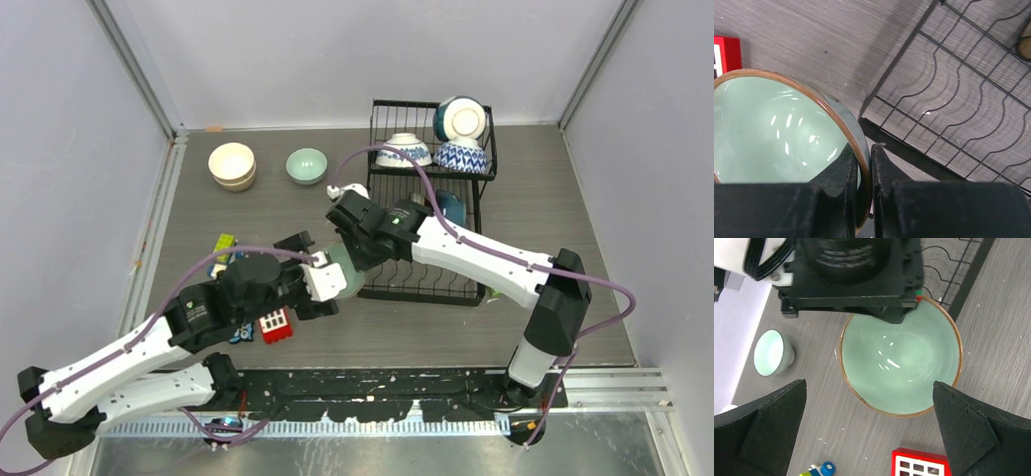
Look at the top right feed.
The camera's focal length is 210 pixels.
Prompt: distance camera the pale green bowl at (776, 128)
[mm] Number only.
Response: 152

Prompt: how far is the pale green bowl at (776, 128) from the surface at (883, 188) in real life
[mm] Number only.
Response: 110

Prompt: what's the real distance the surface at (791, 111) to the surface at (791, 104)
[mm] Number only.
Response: 6

